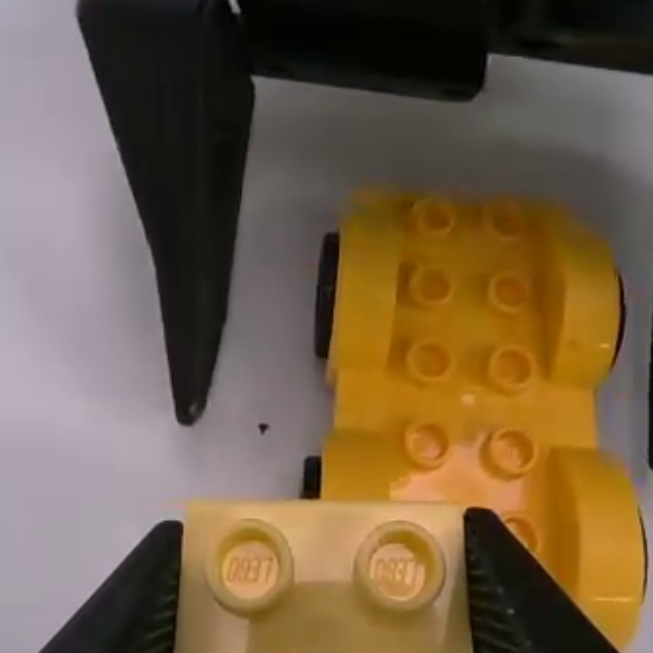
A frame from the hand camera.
- Please tell me the depth of the yellow block at pixel <324, 611> as seen from the camera.
- 8.1 cm.
